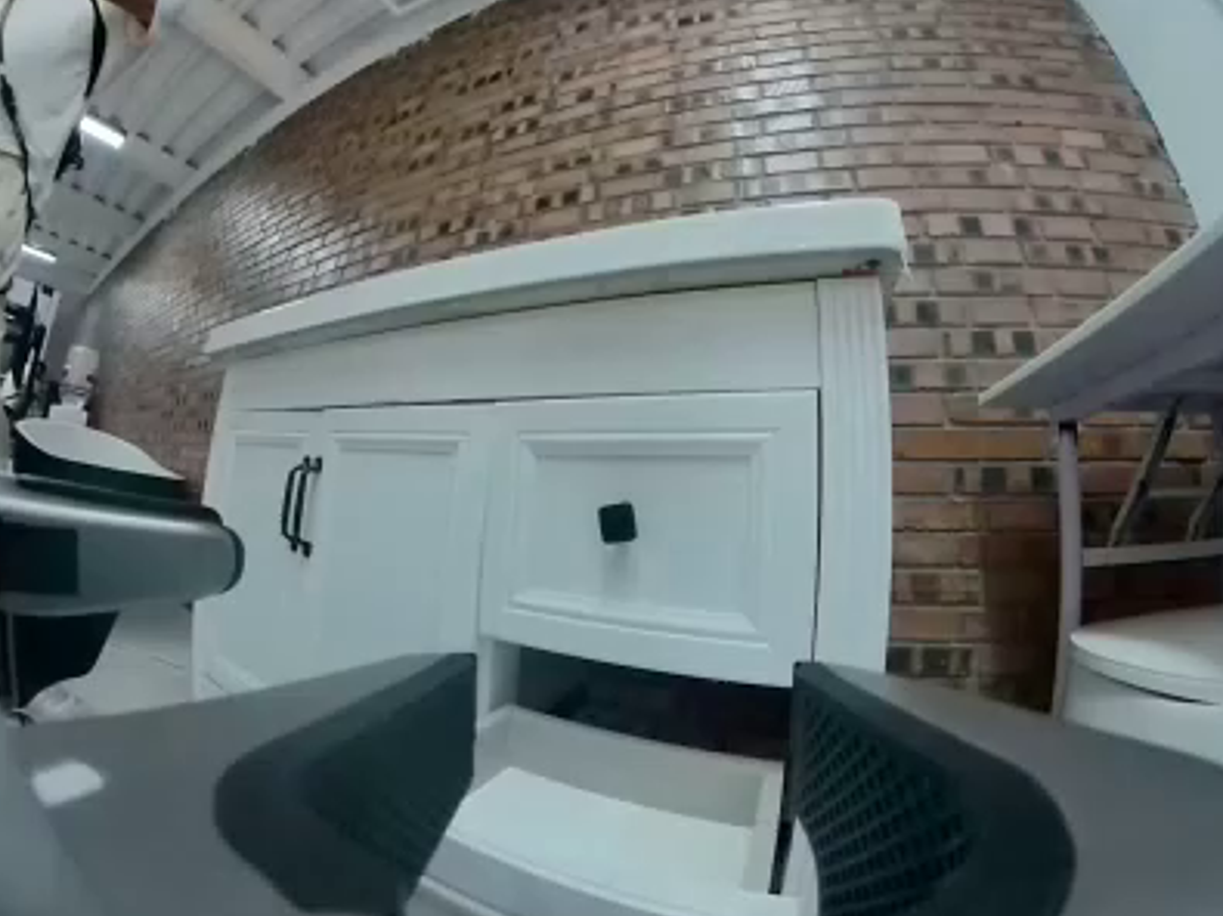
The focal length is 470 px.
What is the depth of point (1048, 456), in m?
0.606
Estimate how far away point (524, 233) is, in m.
1.105
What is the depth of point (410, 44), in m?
1.667
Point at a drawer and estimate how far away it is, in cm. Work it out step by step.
Location: (698, 567)
Edges: (645, 665), (657, 396)
Size in pixels = √((657 − 645)² + (665 − 396)²) = 269 px
Real size ≈ 21.0 cm
Distance from the camera = focal length × real size / size in pixels = 470 × 21.0 / 269 = 36.7 cm
